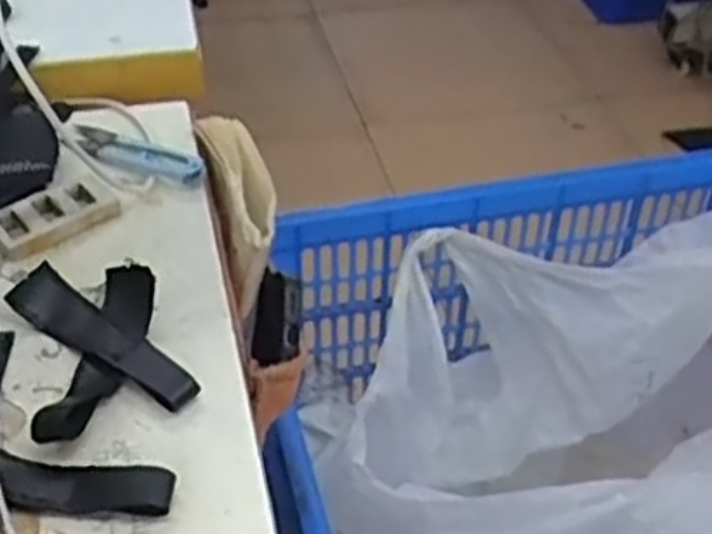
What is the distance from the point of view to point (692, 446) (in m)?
0.778

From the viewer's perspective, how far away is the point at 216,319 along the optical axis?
49.6 centimetres

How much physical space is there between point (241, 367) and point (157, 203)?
0.137 metres

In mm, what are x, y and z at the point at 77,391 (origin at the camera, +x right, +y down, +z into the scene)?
(-128, 58, 445)

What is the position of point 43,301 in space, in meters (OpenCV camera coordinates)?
(-0.155, 0.017, 0.478)

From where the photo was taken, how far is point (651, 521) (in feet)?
2.063

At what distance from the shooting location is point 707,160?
0.906 meters

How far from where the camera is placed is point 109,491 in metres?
0.405

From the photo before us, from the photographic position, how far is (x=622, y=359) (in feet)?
2.606

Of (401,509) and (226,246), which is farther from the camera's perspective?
(401,509)

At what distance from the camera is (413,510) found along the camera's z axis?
62.6 cm

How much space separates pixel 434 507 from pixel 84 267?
0.881ft

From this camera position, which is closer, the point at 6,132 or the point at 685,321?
the point at 6,132

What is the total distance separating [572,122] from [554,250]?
1129mm

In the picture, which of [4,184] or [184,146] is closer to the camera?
[4,184]

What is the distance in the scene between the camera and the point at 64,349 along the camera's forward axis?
18.48 inches

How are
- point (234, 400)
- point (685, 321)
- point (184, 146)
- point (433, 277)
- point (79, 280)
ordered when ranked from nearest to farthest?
point (234, 400), point (79, 280), point (184, 146), point (685, 321), point (433, 277)

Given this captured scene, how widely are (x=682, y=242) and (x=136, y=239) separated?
529 mm

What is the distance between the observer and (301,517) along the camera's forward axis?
2.024 feet

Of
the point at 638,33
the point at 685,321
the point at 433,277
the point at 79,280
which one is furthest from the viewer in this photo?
the point at 638,33

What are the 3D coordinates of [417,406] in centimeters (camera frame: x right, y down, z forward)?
(4.9, 11.2, 79.0)

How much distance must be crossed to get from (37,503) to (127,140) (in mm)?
258

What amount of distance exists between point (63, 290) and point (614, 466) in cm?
66.4
